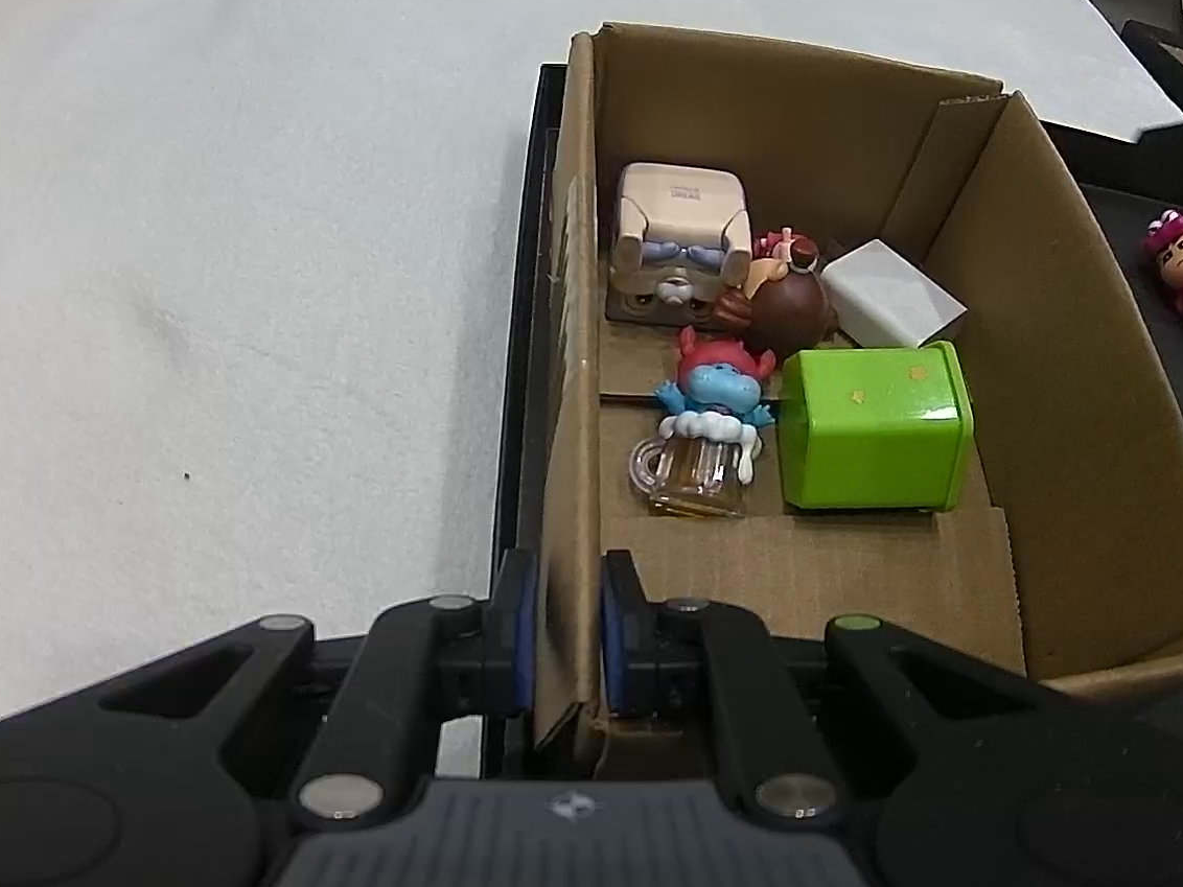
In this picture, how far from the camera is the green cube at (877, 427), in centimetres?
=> 20.6 centimetres.
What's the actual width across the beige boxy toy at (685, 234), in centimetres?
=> 4.3 centimetres.
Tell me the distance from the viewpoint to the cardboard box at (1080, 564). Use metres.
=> 0.181 metres.
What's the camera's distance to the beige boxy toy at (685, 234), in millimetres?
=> 239 millimetres.
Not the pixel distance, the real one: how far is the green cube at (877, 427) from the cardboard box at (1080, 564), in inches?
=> 2.9 inches.
